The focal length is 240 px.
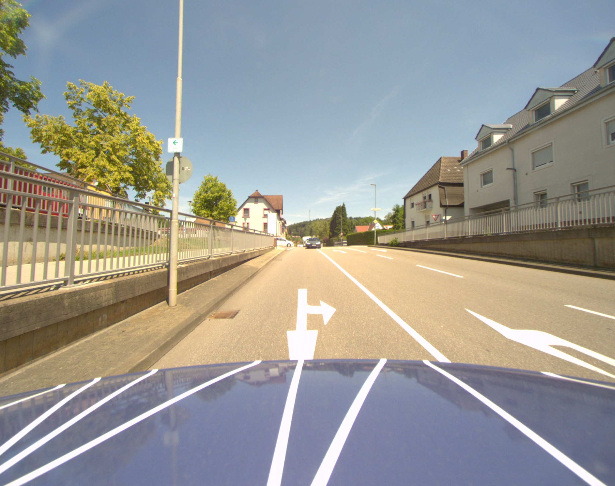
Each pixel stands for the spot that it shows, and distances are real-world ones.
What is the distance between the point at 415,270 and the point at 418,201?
82.1 feet

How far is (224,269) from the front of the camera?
28.8 ft

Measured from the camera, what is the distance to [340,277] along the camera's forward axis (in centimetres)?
936

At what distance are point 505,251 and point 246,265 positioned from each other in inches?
494

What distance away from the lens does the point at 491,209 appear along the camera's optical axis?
22.6 metres

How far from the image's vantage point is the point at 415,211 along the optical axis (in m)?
33.0

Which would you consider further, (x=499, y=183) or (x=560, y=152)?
(x=499, y=183)

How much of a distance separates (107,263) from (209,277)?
3.97m

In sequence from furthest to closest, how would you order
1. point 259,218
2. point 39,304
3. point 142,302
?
point 259,218 → point 142,302 → point 39,304

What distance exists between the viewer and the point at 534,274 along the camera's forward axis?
9.09m

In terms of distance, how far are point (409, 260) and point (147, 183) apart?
17115mm

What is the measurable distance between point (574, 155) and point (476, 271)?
465 inches

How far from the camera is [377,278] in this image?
899cm

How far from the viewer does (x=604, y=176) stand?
43.4ft

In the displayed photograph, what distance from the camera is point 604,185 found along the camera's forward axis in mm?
13247

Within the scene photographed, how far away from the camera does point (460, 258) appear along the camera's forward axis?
13556 mm

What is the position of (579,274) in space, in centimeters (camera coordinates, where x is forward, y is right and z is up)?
(822, 886, -101)

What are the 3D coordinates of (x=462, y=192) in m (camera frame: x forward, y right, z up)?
(27.29, 17.10, 5.60)

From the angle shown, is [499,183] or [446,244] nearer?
[446,244]

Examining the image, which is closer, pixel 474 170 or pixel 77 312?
pixel 77 312

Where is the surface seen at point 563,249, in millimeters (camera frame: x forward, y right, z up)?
(9319, 9471, -221)

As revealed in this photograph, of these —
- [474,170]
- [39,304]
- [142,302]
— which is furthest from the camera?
[474,170]

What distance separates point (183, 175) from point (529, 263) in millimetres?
13470
